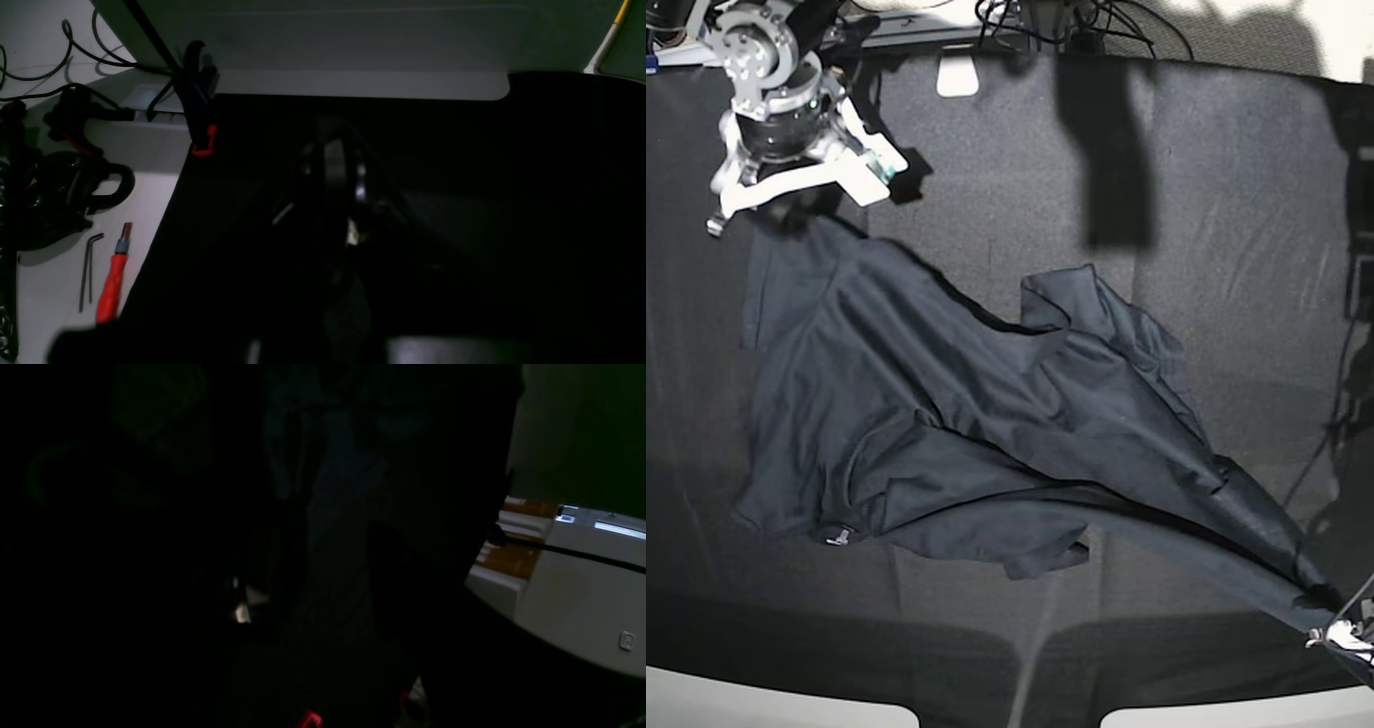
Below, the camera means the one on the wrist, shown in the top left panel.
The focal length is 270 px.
<question>Need the farther of the point at (419, 17) and the point at (461, 242) from the camera.</question>
<answer>The point at (419, 17) is the farther one.</answer>
<question>How far does the camera sit from the hex key near (86, 272) (centimeters)? Round it.</question>
<answer>It's about 34cm away.</answer>
<question>Need the farther of the red screwdriver near (112, 288) and the point at (546, 43) from the camera.</question>
<answer>The point at (546, 43) is deeper.</answer>
<question>Give me the depth of the point at (98, 36). Report lengths in centimeters. Round it.</question>
<answer>62cm, roughly.</answer>
<question>Need depth of the point at (420, 88) from the camera. Report lengths in centimeters. Round it.</question>
<answer>I'd say 42cm.</answer>
